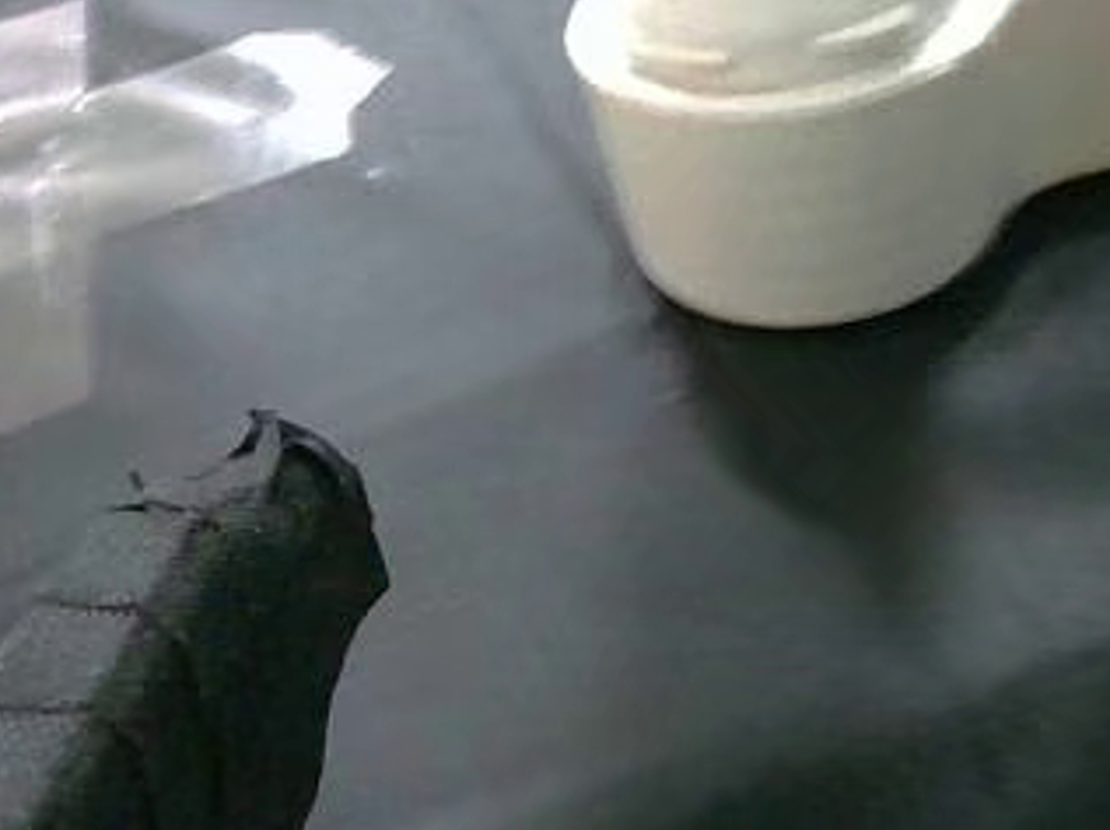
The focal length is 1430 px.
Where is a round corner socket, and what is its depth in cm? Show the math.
Location: (831, 201)
Edges: (602, 149), (1011, 141)
Span in pixels = sqrt((1011 - 602)^2 + (149 - 141)^2) = 409 px
Real span ≈ 5.3 cm
Depth = focal length * real span / span in pixels = 1430 * 5.3 / 409 = 18.5 cm
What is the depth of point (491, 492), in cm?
17.5
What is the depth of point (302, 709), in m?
0.090
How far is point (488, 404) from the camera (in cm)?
18.7
